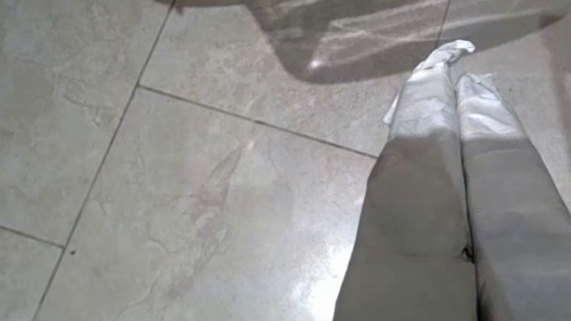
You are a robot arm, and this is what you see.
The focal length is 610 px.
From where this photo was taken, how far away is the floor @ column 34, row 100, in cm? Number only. 79.0
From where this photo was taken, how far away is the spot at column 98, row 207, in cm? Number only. 75.2
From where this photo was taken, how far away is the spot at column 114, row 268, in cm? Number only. 73.5
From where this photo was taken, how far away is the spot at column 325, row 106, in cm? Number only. 73.6
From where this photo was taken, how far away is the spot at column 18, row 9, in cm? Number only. 81.9
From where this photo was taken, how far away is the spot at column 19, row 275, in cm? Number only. 75.0
